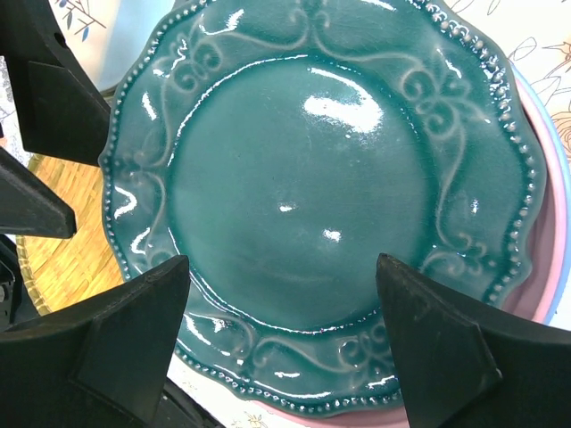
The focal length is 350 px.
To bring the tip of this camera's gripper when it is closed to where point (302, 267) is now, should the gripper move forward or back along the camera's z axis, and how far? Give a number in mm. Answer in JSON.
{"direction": "forward", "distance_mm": 25}

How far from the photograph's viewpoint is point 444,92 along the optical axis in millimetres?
126

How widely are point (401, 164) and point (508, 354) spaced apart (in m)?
0.096

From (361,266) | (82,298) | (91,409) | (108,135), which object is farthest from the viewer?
(82,298)

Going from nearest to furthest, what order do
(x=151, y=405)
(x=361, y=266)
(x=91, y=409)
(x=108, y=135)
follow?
(x=91, y=409) < (x=151, y=405) < (x=361, y=266) < (x=108, y=135)

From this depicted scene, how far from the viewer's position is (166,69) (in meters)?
0.174

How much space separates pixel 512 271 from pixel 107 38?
0.292m

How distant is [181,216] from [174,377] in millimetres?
151

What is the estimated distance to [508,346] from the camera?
6.1 centimetres

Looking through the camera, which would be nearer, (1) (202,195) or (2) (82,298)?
(1) (202,195)

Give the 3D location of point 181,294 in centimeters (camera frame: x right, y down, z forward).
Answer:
(-4.0, 3.0, 13.6)

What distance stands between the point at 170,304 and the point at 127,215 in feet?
0.296

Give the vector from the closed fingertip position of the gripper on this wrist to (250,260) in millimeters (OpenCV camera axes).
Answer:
(-17, 3, 33)

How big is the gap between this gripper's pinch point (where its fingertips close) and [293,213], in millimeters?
32

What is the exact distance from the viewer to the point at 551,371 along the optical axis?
0.051m

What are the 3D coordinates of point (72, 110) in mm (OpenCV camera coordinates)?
(-117, -59, 190)

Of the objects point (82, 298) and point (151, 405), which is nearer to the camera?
point (151, 405)

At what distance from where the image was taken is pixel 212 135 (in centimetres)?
18.0

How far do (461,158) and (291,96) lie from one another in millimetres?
80

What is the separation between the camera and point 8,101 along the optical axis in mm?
371

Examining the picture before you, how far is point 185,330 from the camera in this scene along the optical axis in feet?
0.636

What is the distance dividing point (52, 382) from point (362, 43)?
0.147m

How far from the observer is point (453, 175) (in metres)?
0.130

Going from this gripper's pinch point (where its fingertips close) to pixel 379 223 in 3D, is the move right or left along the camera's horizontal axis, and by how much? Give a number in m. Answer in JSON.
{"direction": "right", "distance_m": 0.043}

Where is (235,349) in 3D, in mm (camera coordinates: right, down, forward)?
(-26, 70, 185)

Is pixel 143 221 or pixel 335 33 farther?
pixel 143 221

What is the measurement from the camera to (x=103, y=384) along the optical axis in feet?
0.259
